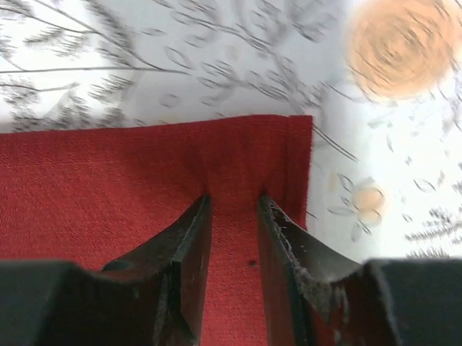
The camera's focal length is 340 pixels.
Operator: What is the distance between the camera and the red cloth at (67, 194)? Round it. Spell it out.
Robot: sixteen centimetres
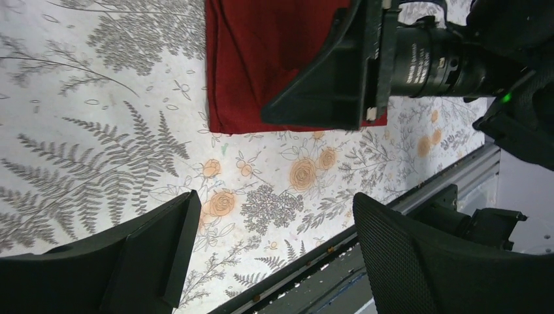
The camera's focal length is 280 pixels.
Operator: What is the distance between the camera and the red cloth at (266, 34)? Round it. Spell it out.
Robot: twenty-eight centimetres
